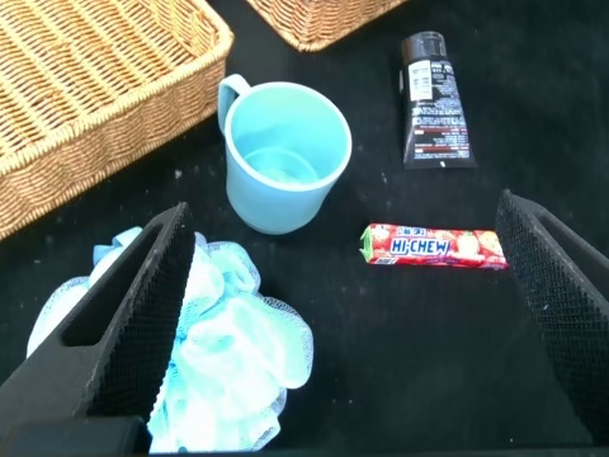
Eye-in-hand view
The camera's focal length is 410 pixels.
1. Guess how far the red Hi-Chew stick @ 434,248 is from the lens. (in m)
~0.326 m.
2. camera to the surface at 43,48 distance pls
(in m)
~0.337 m.
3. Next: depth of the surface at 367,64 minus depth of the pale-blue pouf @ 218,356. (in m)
~0.219 m.
